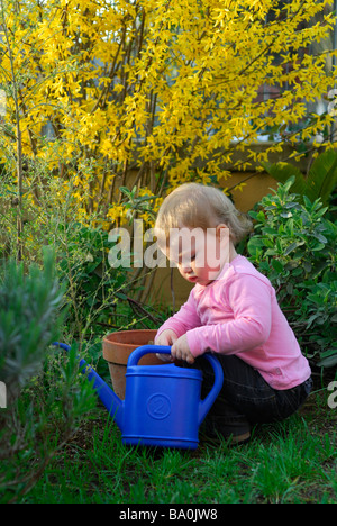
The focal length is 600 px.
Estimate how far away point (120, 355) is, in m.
2.34
